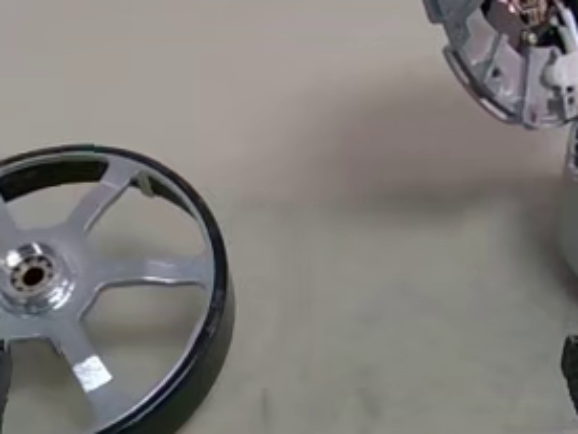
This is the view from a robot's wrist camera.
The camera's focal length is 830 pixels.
[INFO] the rotor at <51, 302> distance to camera: 186 mm
[INFO] the spot at <524, 114> distance to camera: 212 mm
[INFO] the spot at <352, 393> distance to camera: 188 mm
[INFO] the spot at <132, 179> distance to camera: 206 mm
[INFO] the spot at <572, 296> distance to camera: 212 mm
[INFO] the spot at <369, 380> distance to camera: 191 mm
